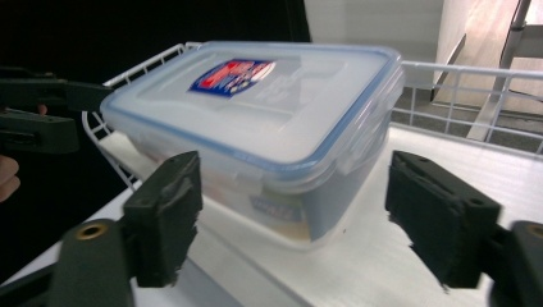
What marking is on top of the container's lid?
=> A blue and red label
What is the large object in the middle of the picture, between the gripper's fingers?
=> A clear plastic storage container with a lid
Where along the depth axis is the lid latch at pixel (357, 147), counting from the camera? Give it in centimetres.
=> 13.5
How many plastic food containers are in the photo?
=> There is one plastic food container.
